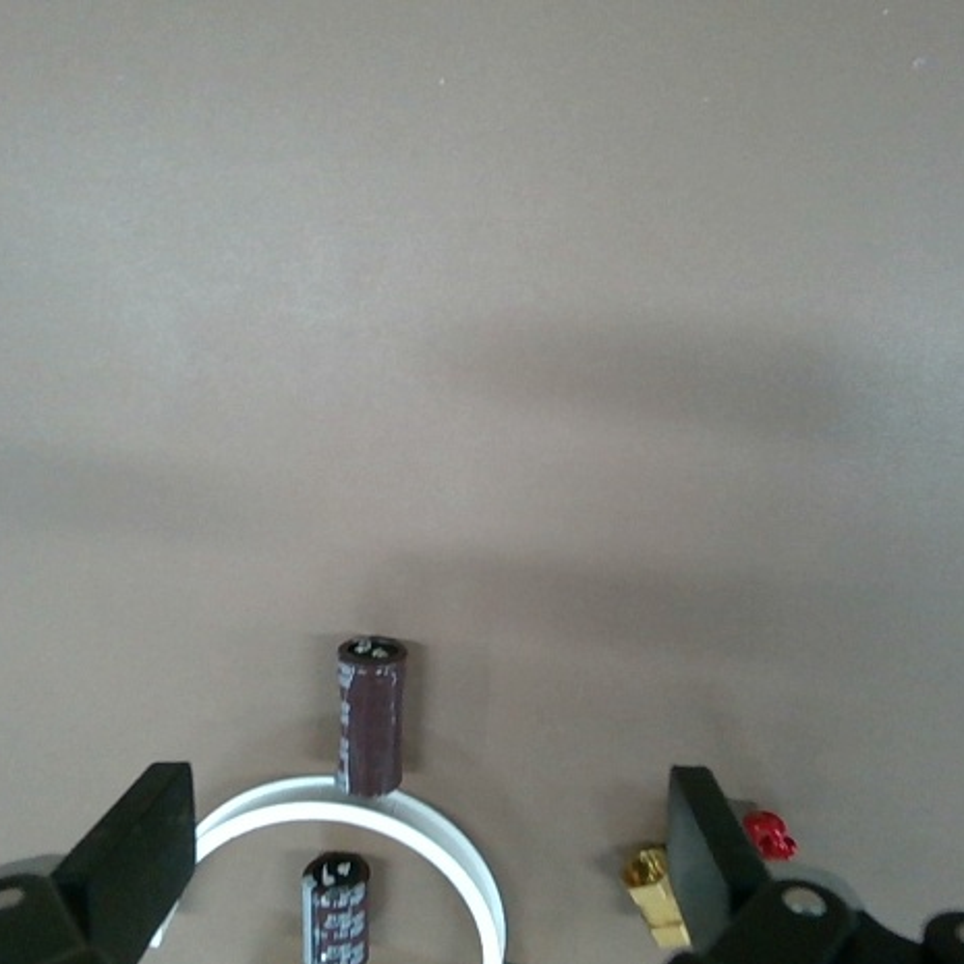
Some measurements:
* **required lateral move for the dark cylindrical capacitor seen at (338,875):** Left.
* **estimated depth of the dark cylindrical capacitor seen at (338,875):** 14.2in.
